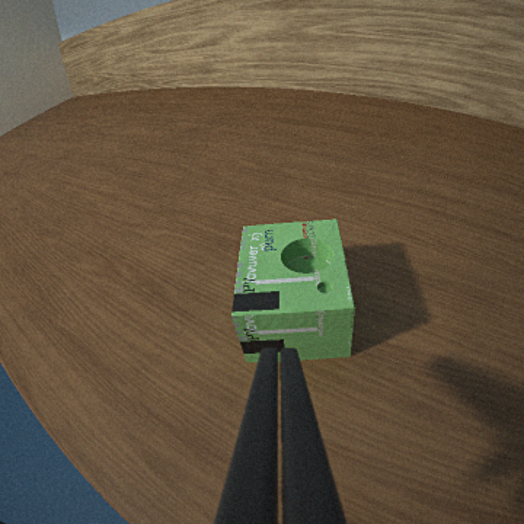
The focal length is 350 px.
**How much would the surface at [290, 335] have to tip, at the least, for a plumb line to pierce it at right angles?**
Approximately 90 degrees

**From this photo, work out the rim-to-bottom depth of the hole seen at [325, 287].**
Approximately 0.4 cm

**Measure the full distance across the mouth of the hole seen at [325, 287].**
Approximately 0.9 cm

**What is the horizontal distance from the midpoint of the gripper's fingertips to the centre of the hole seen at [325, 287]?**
Approximately 6.3 cm

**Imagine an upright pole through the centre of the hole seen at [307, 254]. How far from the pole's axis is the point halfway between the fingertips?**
Approximately 8.8 cm

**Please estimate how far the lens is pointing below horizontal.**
Approximately 41 degrees

